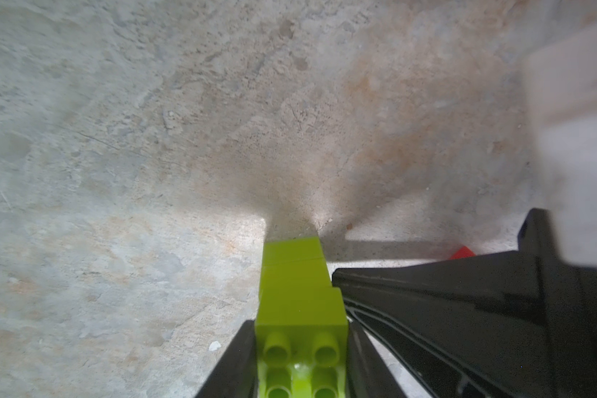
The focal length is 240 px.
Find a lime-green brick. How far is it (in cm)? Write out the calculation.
Position in the image: (300, 319)
Edge pixels: (256, 317), (345, 317)
Apparent size = 345 - 256 = 89 px
Actual size ≈ 3.1 cm
Depth = focal length × actual size / apparent size = 240 × 3.1 / 89 = 8.4 cm
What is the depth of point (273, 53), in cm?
9.9
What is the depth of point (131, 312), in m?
0.141
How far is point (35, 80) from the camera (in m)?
0.095
